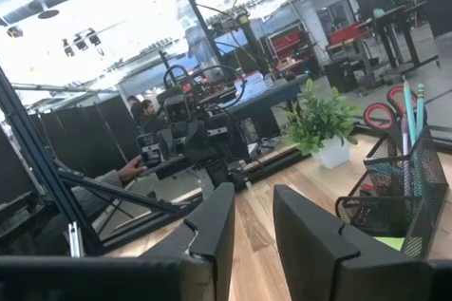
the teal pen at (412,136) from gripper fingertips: 35.6 cm
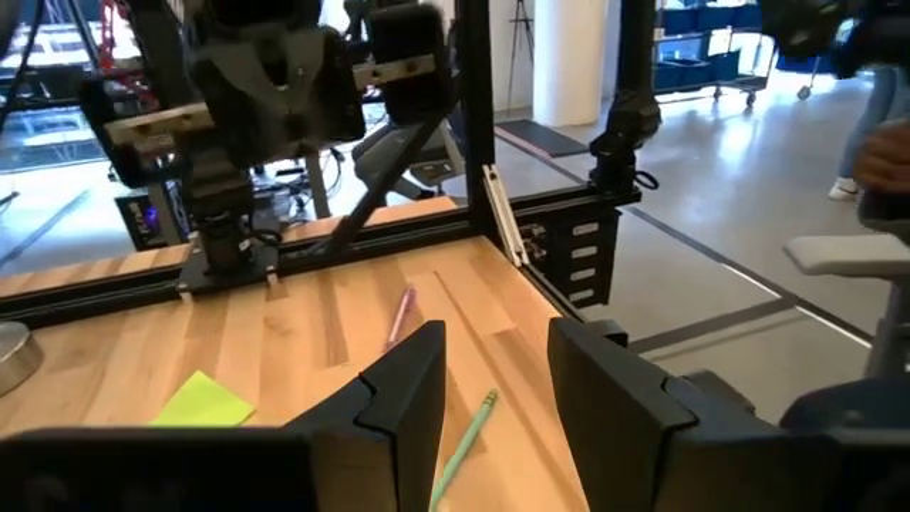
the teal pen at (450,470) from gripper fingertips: 27.0 cm
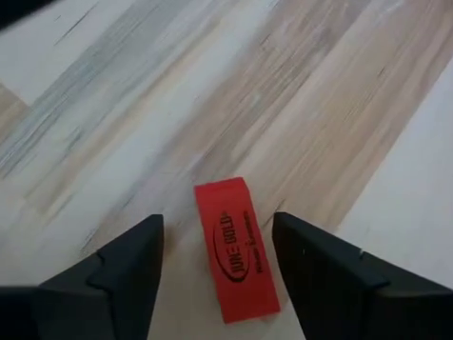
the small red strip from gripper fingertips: 1.8 cm
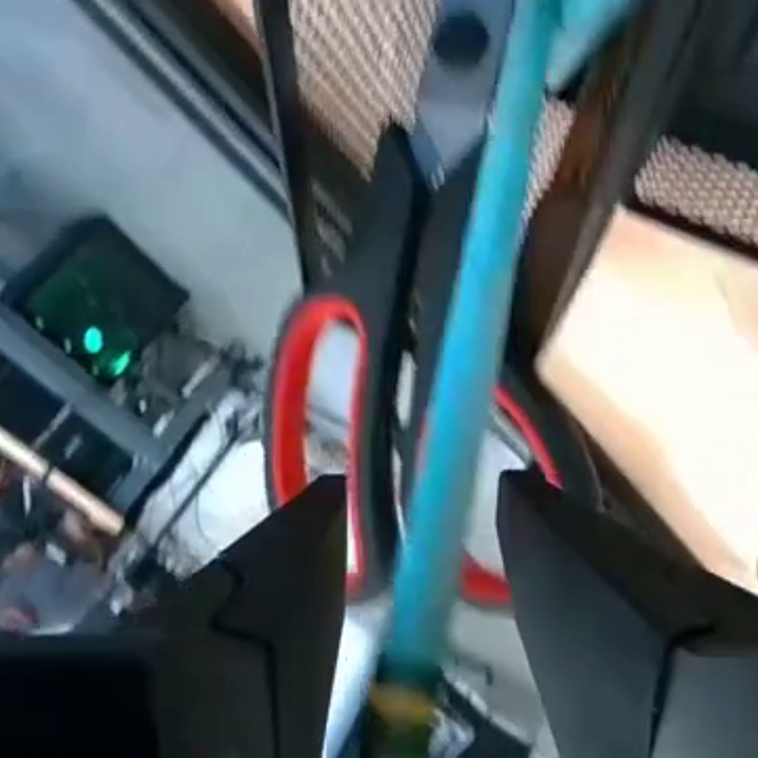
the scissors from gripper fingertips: 6.1 cm
